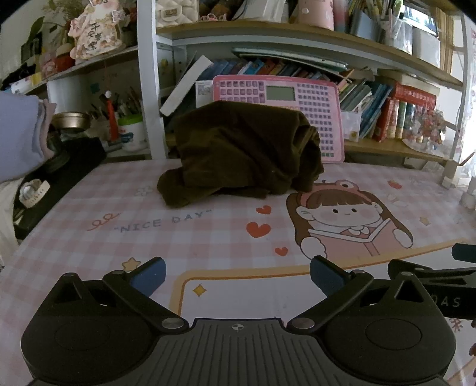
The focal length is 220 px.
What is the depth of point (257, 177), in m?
0.356
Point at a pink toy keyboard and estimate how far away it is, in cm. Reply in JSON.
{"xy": [297, 98], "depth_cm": 47.5}
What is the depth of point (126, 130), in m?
0.545
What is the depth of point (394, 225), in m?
0.305
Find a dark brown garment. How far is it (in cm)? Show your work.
Location: (244, 154)
Edge pixels: (231, 101), (242, 196)
Span in pixels = √((242 - 231)² + (196 - 101)²) = 96 px
Actual span ≈ 16.3 cm
Distance from the camera = focal length · actual span / span in pixels = 220 · 16.3 / 96 = 37.4 cm
